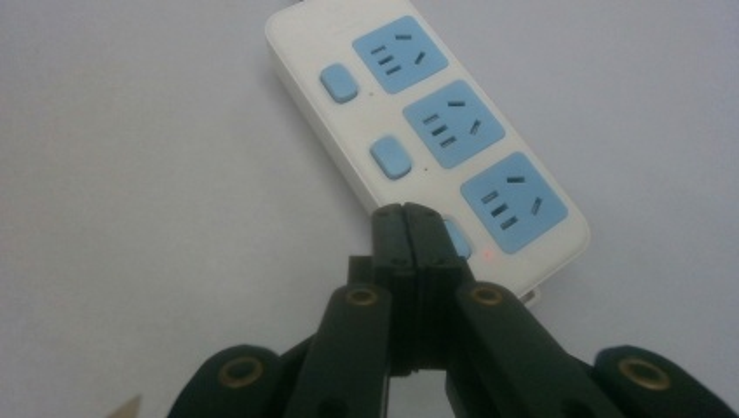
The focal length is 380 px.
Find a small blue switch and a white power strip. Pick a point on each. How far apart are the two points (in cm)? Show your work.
Small blue switch: at (337, 80), depth ≈ 16.3 cm
White power strip: at (424, 145), depth ≈ 15.7 cm
Difference in the image plane ≈ 4.6 cm
Depth difference = 16.3 − 15.7 = 0.6 cm
Total distance = √(difference in the image plane² + depth difference²) = √(4.6² + 0.6²) = 4.6 cm
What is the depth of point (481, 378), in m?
0.06
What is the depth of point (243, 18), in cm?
20.6
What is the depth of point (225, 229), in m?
0.17
